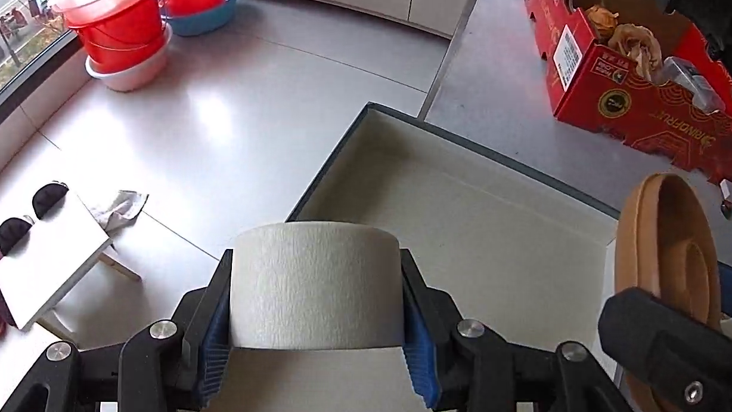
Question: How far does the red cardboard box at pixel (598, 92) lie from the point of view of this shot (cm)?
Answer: 23.4cm

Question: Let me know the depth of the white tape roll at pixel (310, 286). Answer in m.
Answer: 0.080m

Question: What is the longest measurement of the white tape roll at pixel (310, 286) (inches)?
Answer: 1.7in

